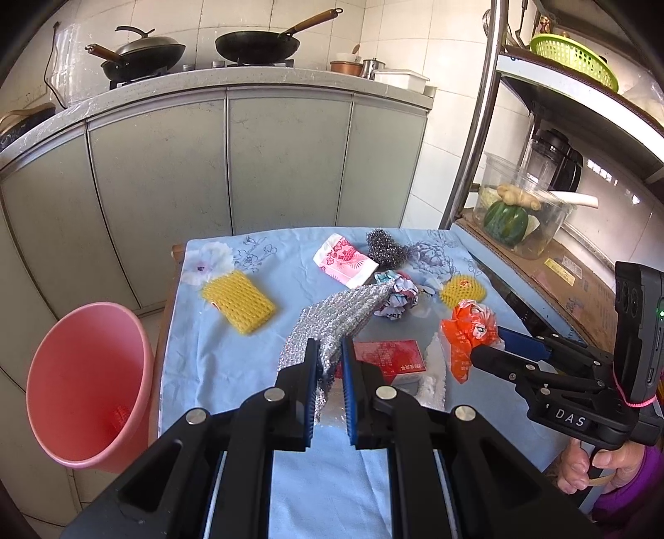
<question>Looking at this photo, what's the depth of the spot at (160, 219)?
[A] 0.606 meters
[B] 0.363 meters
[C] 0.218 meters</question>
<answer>[A] 0.606 meters</answer>
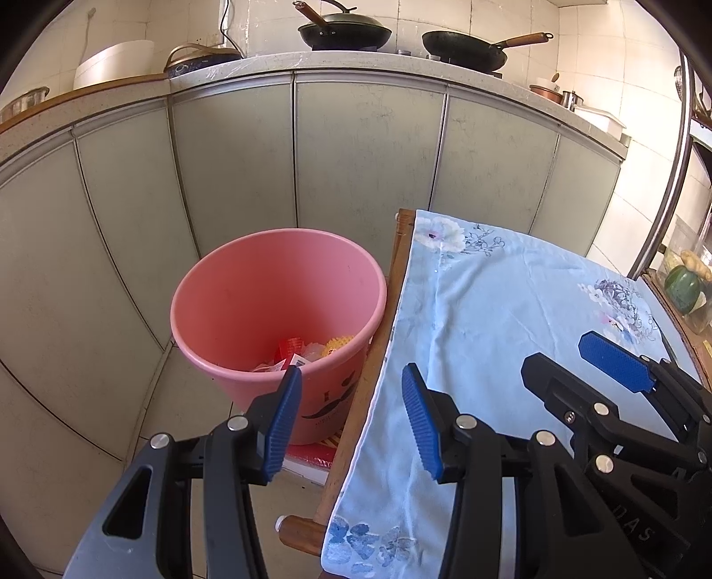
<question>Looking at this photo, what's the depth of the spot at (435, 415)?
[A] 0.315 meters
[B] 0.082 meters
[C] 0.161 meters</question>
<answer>[B] 0.082 meters</answer>
